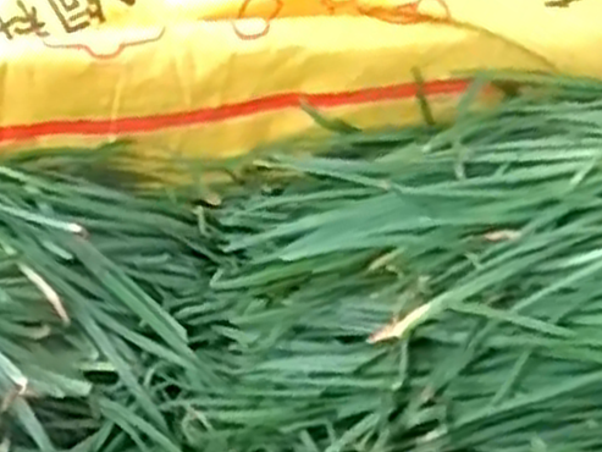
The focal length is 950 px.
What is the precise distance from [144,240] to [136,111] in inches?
3.61

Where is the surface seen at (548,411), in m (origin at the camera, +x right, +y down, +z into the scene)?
(0.146, 0.110, 0.572)

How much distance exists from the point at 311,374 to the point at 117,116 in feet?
0.750

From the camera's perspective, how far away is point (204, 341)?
60.6 centimetres

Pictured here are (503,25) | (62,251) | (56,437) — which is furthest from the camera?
(503,25)

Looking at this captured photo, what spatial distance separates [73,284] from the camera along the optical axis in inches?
23.14

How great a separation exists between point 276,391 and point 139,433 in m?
0.089

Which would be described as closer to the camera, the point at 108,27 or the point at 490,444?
the point at 490,444

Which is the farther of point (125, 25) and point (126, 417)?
point (125, 25)

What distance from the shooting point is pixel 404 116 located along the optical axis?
68.6cm

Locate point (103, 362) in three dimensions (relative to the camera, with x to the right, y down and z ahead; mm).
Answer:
(-120, 83, 569)

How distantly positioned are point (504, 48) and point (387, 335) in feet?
0.737

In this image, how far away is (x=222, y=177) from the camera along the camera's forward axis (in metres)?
0.714

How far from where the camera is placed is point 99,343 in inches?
22.33

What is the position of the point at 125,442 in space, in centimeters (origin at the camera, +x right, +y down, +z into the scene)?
(-10.0, 12.4, 53.2)

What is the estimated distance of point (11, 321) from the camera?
554 millimetres

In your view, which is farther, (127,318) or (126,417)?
(127,318)

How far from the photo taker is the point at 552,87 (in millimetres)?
676

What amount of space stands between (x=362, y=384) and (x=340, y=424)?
3.1 centimetres

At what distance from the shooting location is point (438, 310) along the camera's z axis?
57.7 centimetres

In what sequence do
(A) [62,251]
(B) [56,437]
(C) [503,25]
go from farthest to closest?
(C) [503,25]
(A) [62,251]
(B) [56,437]

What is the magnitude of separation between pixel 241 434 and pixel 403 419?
95mm

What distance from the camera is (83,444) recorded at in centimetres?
51.9
